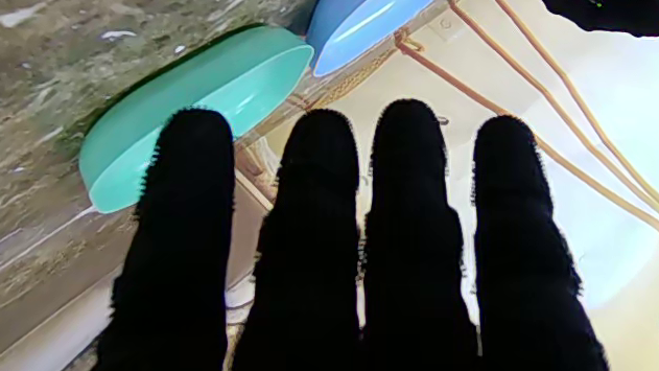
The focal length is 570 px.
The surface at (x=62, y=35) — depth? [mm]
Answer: About 182 mm.
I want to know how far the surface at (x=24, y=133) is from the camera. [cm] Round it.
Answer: About 23 cm.
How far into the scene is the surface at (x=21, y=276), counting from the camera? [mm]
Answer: About 432 mm.
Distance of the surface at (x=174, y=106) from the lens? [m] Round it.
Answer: About 0.25 m.
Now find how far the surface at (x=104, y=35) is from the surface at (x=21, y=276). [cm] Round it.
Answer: About 29 cm.
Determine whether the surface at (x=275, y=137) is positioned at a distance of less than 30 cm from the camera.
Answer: No.
